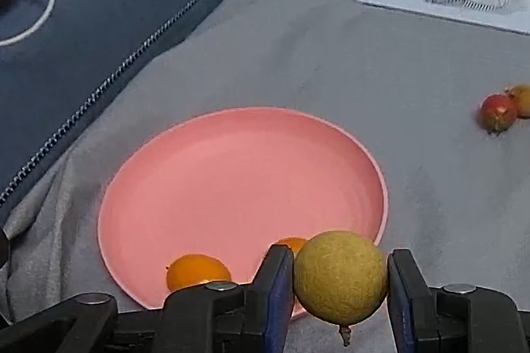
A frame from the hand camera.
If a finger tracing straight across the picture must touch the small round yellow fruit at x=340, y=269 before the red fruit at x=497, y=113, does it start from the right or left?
left
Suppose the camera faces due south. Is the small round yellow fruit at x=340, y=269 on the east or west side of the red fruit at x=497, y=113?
east
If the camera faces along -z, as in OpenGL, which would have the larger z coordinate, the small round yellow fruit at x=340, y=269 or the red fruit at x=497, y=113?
the small round yellow fruit
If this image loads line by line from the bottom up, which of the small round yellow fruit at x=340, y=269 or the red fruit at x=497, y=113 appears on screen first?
the small round yellow fruit
